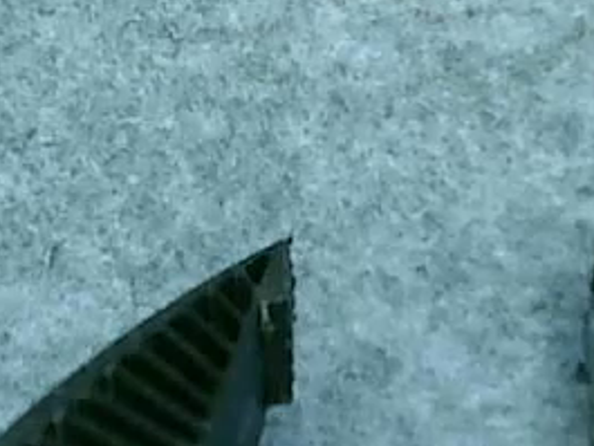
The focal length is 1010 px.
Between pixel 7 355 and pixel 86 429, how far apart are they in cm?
4.9

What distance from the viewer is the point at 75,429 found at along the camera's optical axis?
9.8 cm

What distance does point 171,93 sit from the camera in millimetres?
137

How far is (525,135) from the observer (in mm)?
124

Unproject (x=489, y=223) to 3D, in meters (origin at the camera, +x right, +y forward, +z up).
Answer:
(0.024, 0.124, 0.000)

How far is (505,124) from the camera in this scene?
0.124 m

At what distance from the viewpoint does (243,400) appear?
11.2 cm

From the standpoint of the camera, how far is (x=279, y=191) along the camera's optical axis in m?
0.132

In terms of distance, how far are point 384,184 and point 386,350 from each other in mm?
21

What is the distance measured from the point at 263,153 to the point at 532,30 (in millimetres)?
38

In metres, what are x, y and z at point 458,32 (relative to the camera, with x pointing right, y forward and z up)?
(0.021, 0.127, 0.024)

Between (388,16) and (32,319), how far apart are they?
0.208ft

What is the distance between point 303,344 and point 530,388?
2.9cm

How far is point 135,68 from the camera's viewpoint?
0.139 m

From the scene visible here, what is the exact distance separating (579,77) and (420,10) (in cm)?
2.2

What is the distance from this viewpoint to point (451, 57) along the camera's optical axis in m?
0.127

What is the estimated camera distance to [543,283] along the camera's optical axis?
12.2cm

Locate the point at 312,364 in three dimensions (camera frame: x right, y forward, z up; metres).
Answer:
(0.002, 0.130, -0.018)
